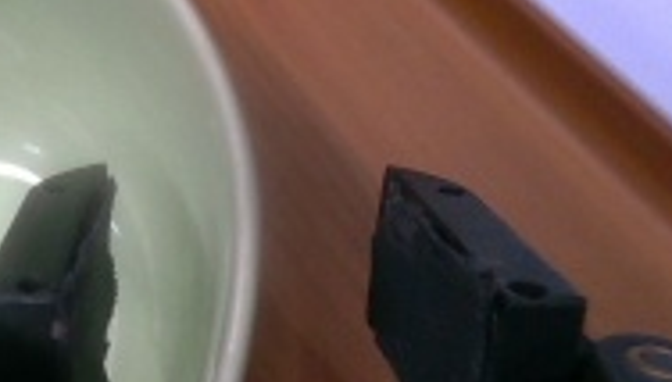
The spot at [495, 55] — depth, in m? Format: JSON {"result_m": 0.163}
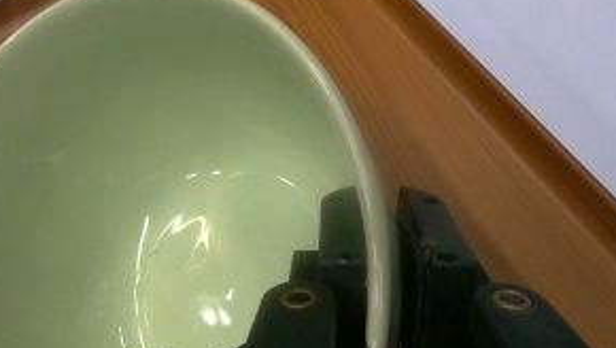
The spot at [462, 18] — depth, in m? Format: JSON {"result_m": 0.194}
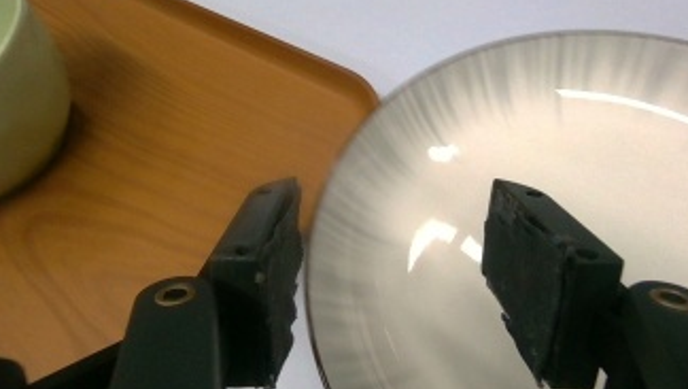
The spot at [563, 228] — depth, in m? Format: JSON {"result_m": 0.079}
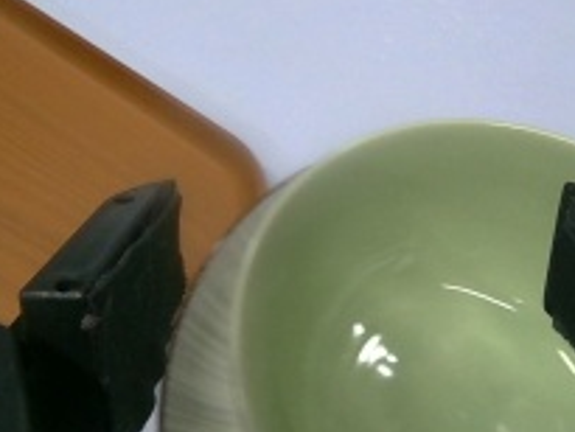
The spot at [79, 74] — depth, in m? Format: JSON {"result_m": 0.265}
